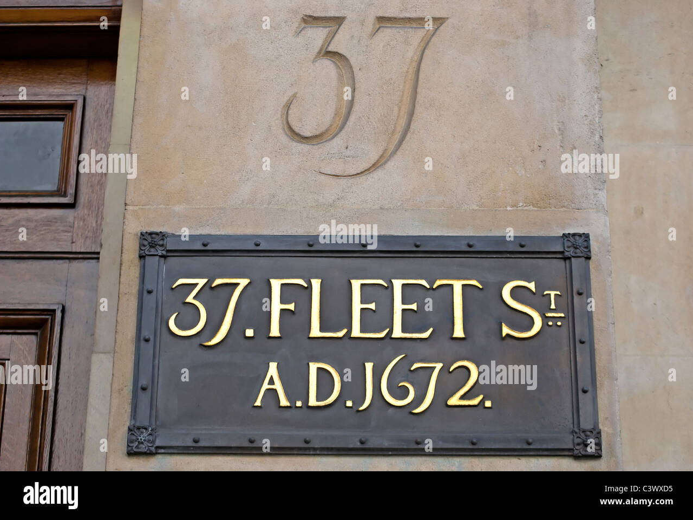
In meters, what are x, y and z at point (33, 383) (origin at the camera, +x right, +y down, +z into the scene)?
(-1.47, 0.58, 4.18)

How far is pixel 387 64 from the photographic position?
4140 mm

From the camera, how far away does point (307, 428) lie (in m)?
3.66

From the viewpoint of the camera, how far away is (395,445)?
3644 millimetres

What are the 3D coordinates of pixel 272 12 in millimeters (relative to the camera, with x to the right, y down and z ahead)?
(-355, -1179, 4243)

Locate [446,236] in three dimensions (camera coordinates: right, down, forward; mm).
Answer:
(436, -100, 3882)

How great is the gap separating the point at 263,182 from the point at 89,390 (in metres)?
1.17

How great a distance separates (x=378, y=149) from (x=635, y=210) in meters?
1.21

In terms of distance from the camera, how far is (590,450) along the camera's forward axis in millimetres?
3629

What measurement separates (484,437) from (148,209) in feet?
5.77

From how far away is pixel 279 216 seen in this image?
12.9 feet

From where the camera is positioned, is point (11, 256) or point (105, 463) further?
point (11, 256)

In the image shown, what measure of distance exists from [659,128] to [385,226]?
1.42 metres

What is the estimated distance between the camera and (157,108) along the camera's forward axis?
4084 millimetres

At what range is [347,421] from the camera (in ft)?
12.1

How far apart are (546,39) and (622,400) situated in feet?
5.55

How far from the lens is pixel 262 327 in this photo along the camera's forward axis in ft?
12.4

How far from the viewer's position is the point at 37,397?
4171mm

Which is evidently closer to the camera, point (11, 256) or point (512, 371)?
point (512, 371)

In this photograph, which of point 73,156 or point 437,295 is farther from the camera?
point 73,156
